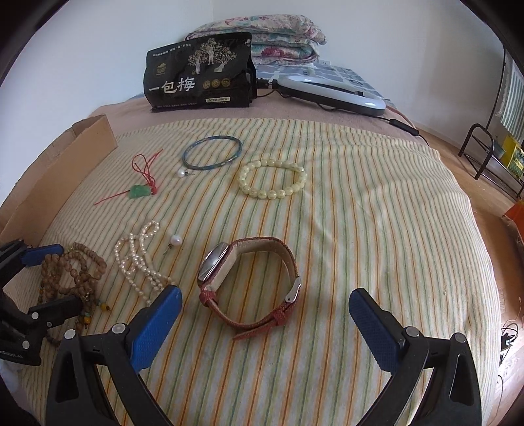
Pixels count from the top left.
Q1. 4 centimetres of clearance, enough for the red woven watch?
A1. Nope.

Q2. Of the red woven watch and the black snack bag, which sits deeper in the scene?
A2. The black snack bag.

